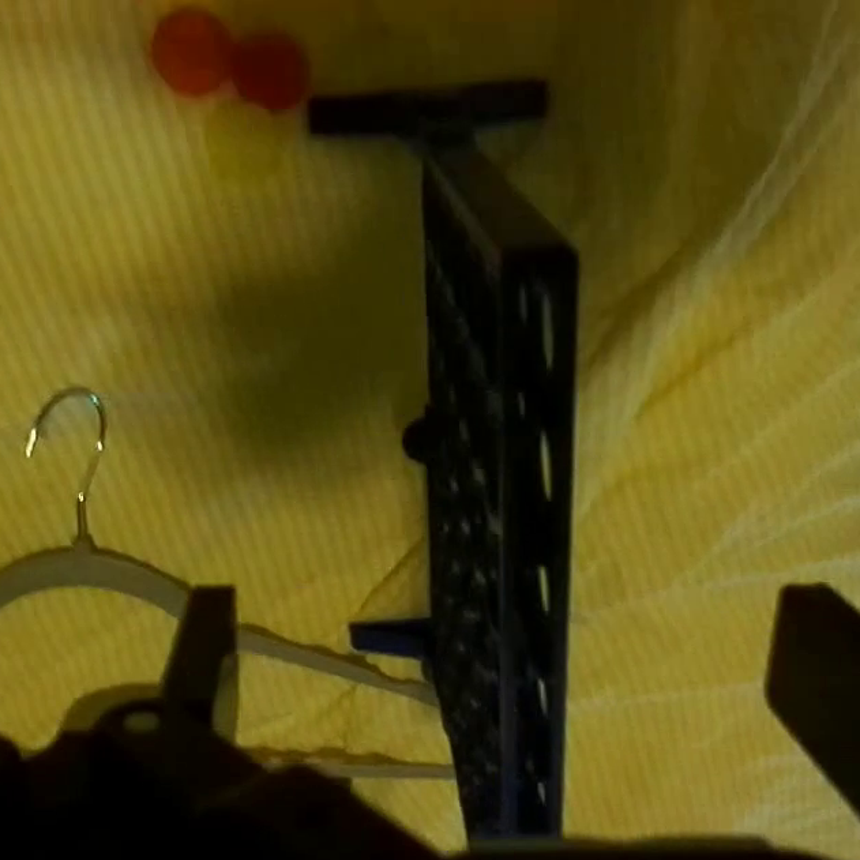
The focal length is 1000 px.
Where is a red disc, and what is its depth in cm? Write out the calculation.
Position in the image: (192, 42)
Endpoints: (150, 51), (231, 51)
Size in the image = 231 - 150 = 81 px
Physical size ≈ 3.2 cm
Distance from the camera = focal length · physical size / size in the image = 1000 · 3.2 / 81 = 39.5 cm
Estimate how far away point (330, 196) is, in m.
0.436
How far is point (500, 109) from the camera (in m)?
0.419
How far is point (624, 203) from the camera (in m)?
0.420
